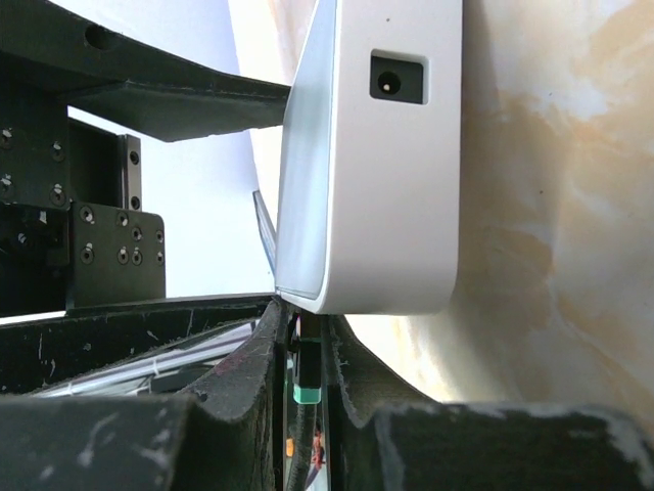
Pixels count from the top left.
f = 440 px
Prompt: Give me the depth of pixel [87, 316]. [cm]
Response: 13.1 centimeters

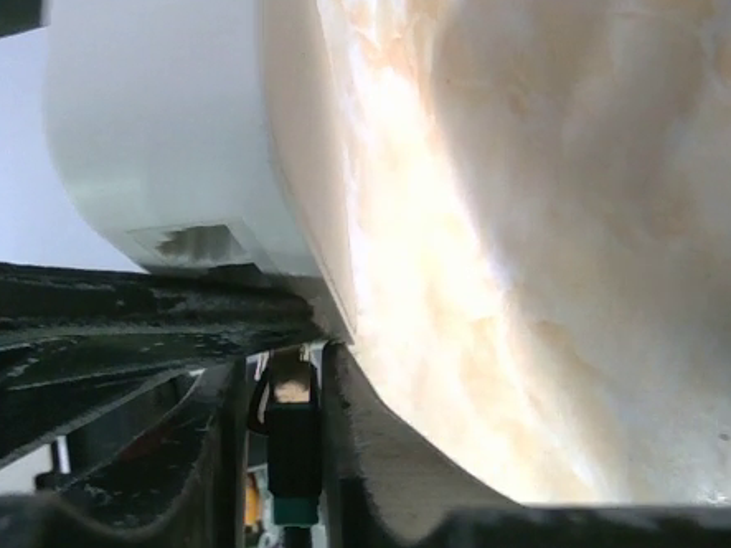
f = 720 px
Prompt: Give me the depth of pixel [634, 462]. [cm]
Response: 12.8 centimeters

